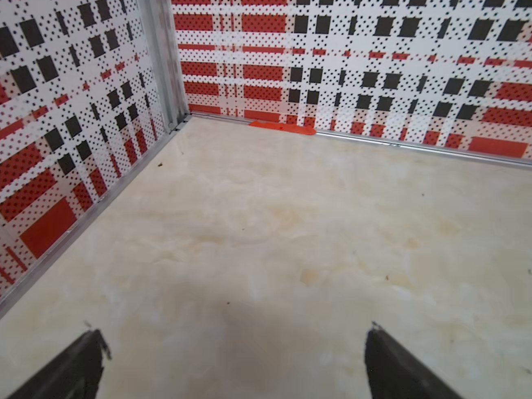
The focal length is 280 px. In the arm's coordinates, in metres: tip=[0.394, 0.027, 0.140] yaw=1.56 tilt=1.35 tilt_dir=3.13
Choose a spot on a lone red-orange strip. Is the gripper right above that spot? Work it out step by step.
Lone red-orange strip: pixel (281, 127)
Where the gripper would land: below the picture
Error right in the picture ≈ 0.086 m
Error up in the picture ≈ 0.393 m
Picture right, in the arm's axes = (cos(yaw), sin(yaw)) = (cos(1.56), sin(1.56)) = (0.011, 1.000)
Picture up, in the arm's axes = (-sin(yaw), cos(yaw)) = (-1.000, 0.011)
Move = error right × picture right + error up × picture up = 0.086 × (0.011, 1.000) + 0.393 × (-1.000, 0.011) = (-0.392, 0.090) m
New position = tip + move = (0.394, 0.027) + (-0.392, 0.090) = (0.002, 0.117) m
Distance to move = √((-0.392)² + 0.090²) = 0.402 m
Lined up (within 0.02 m)? 0.402 ≥ 0.02, so no
